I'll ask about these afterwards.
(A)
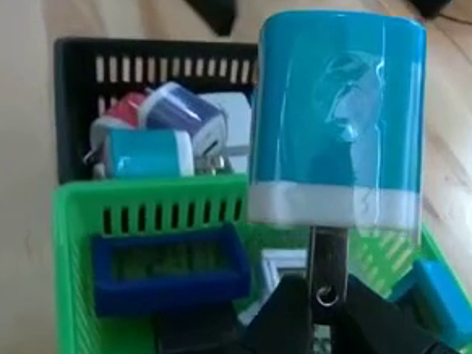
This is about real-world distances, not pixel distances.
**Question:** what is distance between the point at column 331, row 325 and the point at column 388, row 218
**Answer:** 2.2 cm.

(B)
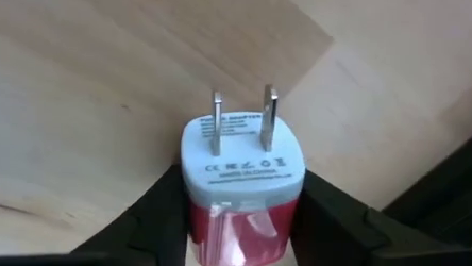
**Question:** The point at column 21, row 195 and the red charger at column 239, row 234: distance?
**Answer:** 6.4 cm.

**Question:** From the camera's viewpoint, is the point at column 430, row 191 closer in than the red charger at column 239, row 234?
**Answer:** Nope.

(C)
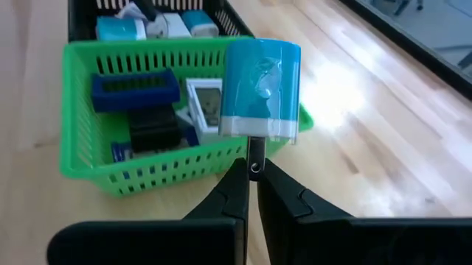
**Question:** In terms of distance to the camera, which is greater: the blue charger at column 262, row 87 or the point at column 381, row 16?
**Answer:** The point at column 381, row 16.

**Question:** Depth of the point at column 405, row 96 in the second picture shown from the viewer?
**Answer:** 11.2 cm.

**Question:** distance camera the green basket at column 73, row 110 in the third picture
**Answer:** 14.0 cm.

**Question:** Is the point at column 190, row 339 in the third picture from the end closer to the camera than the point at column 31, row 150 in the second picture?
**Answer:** Nope.

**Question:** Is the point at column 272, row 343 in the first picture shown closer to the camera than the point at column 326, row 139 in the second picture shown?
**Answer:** Yep.

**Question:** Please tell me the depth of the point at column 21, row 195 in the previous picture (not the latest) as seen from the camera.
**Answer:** 9.7 cm.

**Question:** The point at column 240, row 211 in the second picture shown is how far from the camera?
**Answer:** 8.3 cm.

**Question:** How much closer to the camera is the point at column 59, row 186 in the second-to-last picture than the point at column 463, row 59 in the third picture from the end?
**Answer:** 37.0 cm.

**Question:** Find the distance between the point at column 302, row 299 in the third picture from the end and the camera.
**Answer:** 9.1 cm.

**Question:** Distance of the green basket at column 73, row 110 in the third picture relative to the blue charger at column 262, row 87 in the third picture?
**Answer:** 11.8 cm.

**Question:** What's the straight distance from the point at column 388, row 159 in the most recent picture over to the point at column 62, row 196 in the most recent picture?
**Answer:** 28.1 cm.

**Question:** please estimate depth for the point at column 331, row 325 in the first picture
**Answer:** 9.1 cm.

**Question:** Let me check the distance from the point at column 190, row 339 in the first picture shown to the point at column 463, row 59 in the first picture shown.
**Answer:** 38.6 cm.

